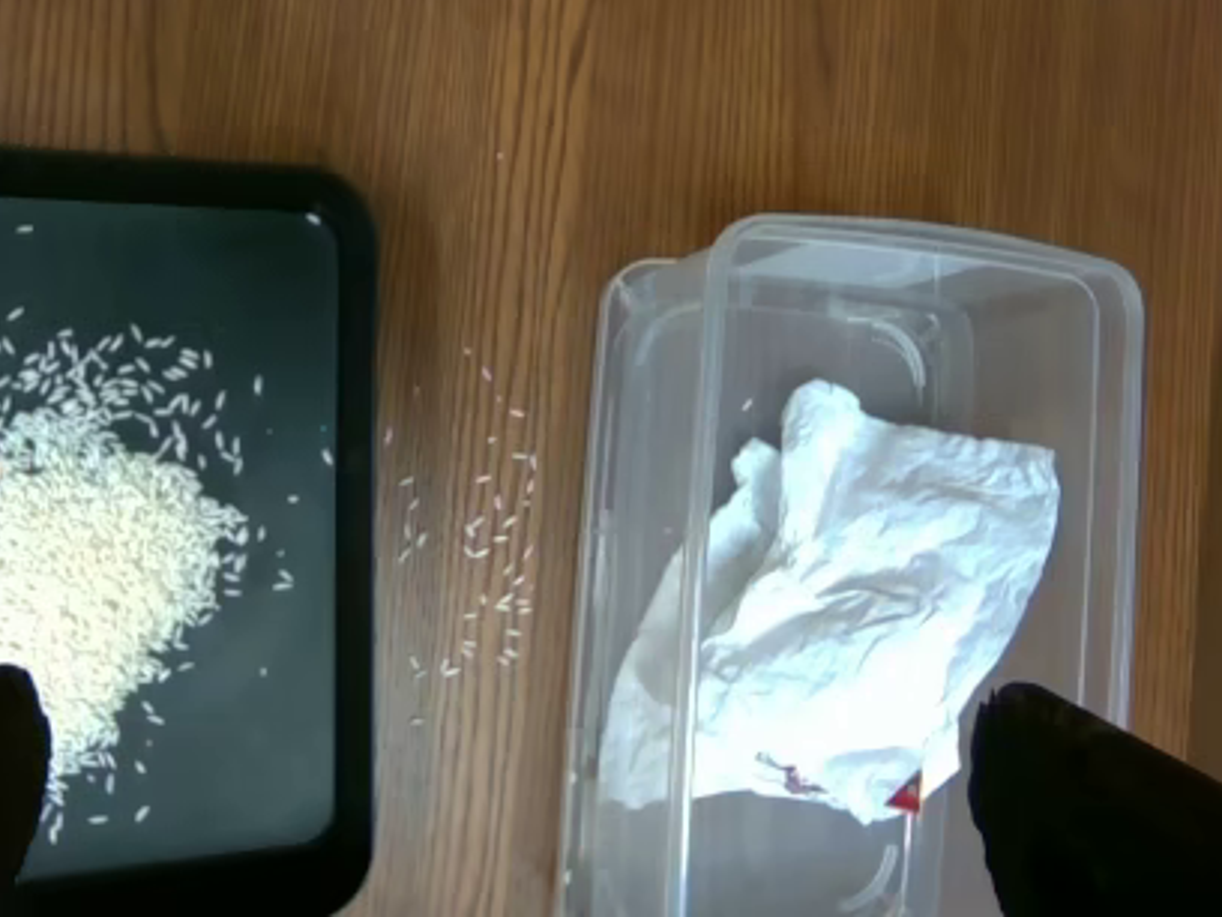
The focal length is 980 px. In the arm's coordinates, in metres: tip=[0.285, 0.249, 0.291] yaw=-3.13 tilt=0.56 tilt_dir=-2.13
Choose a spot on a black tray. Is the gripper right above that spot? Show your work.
Black tray: pixel (217, 256)
Going straight down, the gripper lands at: (267, 472)
Offset right in the image ≈ -0.020 m
Offset up in the image ≈ 0.083 m
Image right, in the arm's axes = (cos(yaw), sin(yaw)) = (cos(-3.13), sin(-3.13)) = (-1.000, -0.012)
Image up, in the arm's axes = (-sin(yaw), cos(yaw)) = (0.012, -1.000)
Move = offset right × image right + offset up × image up = -0.020 × (-1.000, -0.012) + 0.083 × (0.012, -1.000) = (0.021, -0.083) m
New position = tip + move = (0.285, 0.249) + (0.021, -0.083) = (0.306, 0.166) m
Distance to move = √(0.021² + (-0.083)²) = 0.086 m
Lined up (within 0.02 m)? 0.086 ≥ 0.02, so no
